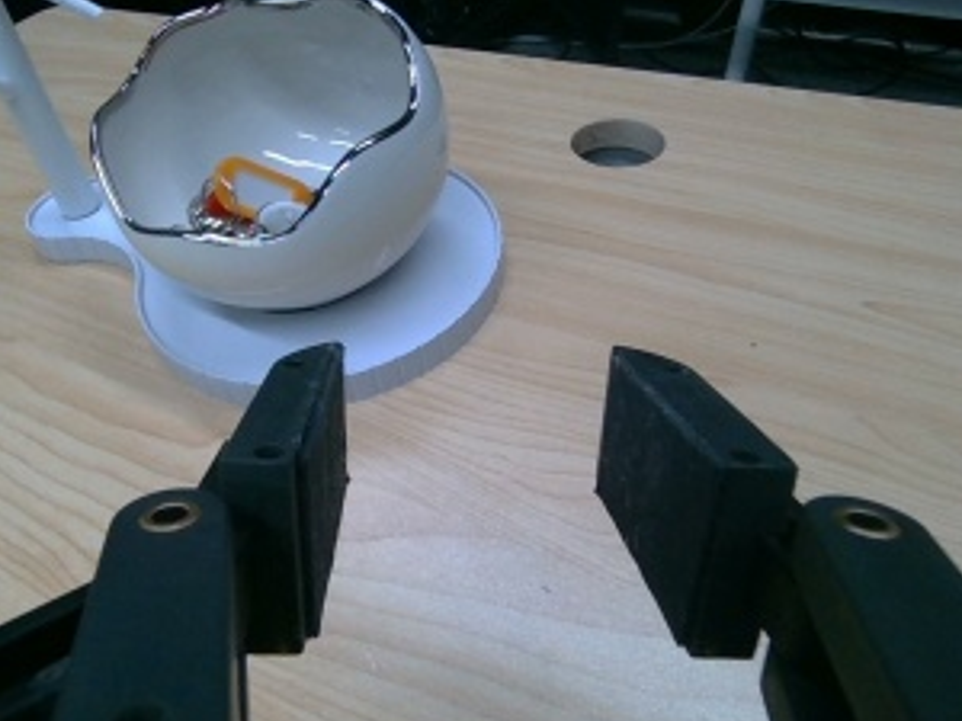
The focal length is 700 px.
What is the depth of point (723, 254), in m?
0.308
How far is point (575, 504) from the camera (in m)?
0.234
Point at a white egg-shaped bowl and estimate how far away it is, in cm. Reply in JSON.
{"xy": [280, 94], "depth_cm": 30.8}
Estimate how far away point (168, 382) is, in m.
0.294
